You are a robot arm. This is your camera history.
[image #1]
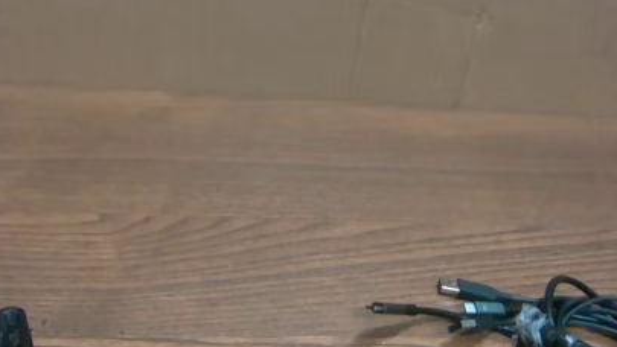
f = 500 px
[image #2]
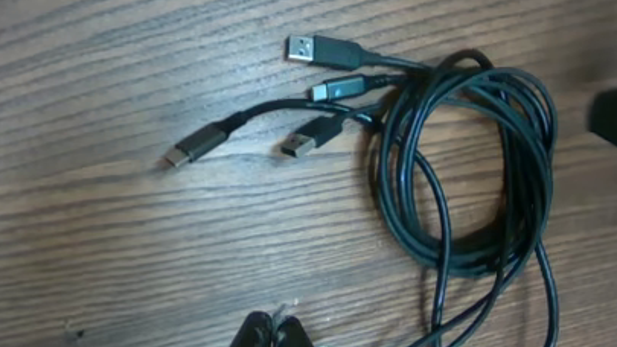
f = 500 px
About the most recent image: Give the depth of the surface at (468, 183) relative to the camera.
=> approximately 280 millimetres
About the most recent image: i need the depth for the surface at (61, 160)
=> approximately 218 millimetres
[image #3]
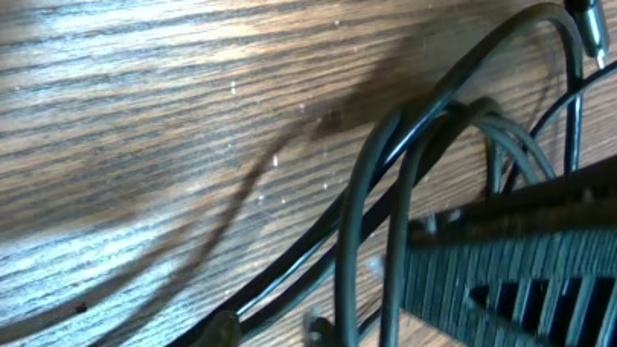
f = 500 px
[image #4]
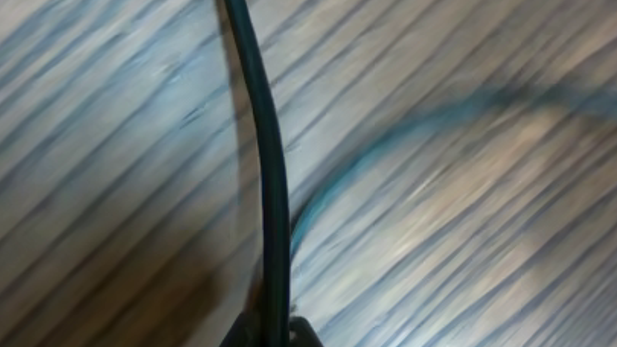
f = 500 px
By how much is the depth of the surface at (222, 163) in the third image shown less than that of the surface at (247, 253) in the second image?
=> 131 millimetres
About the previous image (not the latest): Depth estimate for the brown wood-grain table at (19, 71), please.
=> approximately 82 millimetres
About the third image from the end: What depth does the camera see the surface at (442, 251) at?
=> approximately 262 millimetres
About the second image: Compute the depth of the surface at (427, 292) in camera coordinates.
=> approximately 273 millimetres
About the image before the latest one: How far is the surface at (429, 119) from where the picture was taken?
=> approximately 131 millimetres
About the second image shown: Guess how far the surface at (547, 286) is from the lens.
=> approximately 275 millimetres
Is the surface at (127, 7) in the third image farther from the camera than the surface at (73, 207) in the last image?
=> no
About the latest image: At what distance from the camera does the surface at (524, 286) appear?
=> approximately 139 millimetres
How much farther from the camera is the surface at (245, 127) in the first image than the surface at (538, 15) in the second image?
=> 243 millimetres
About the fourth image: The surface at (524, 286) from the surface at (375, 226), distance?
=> approximately 47 millimetres
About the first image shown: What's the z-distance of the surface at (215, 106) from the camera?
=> approximately 570 millimetres
